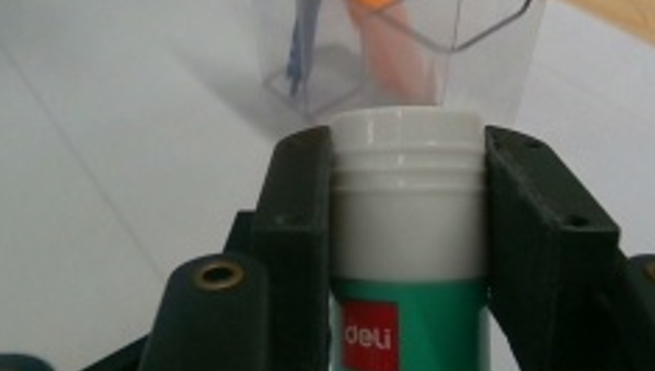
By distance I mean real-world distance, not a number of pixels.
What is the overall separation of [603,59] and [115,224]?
27.5 cm

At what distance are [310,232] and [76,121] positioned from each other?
0.908ft

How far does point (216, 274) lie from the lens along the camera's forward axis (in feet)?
0.24

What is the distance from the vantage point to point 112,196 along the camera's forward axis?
27.9cm

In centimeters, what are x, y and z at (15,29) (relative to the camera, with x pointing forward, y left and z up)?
(37.4, 19.2, 9.7)

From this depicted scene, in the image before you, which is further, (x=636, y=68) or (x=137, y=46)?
(x=137, y=46)

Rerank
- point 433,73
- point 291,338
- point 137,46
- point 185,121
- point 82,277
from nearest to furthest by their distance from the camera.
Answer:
point 291,338 < point 433,73 < point 82,277 < point 185,121 < point 137,46

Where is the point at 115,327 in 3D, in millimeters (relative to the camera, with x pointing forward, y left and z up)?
(235, 79, -53)

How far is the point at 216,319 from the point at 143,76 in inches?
11.76

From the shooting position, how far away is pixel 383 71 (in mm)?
235

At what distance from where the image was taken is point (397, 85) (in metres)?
0.23

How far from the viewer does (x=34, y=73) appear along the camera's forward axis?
34.3cm

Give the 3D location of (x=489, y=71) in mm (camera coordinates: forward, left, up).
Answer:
(227, -62, 44)

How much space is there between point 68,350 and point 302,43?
0.16m

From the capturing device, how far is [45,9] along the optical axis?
38.9cm

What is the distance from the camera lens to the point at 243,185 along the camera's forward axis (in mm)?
281

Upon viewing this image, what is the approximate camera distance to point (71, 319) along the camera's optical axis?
0.24m

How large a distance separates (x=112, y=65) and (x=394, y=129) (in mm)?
298

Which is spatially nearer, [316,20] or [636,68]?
[316,20]

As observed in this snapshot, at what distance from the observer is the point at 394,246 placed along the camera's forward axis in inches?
3.32

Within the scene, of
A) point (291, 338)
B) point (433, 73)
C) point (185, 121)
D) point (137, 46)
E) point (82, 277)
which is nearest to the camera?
point (291, 338)

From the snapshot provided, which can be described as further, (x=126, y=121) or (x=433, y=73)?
(x=126, y=121)

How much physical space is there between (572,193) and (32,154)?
0.28m
